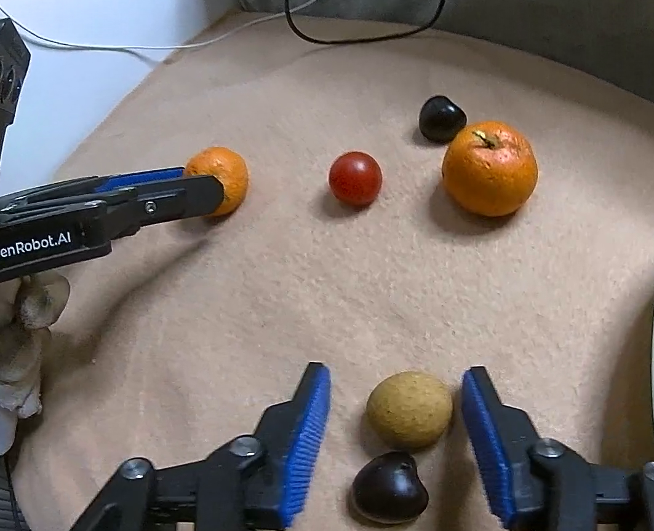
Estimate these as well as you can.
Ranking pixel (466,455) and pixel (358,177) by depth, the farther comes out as pixel (358,177).
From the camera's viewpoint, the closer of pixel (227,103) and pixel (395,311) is pixel (395,311).
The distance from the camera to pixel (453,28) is 24.0 cm.
